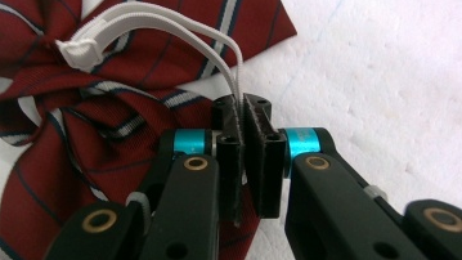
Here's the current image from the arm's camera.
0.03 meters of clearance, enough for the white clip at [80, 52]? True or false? True
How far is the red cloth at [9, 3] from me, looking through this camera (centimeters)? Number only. 11
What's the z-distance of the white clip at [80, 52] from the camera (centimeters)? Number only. 9
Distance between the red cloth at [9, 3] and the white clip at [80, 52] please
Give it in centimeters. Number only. 4
